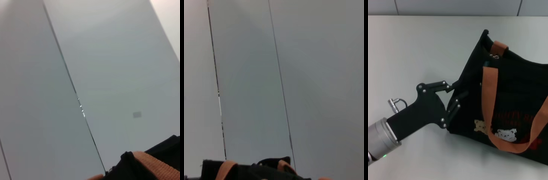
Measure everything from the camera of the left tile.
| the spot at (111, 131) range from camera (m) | 0.838 |
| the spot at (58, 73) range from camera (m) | 0.855 |
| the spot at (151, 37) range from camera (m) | 0.809 |
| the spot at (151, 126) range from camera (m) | 0.789 |
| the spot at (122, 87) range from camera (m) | 0.832 |
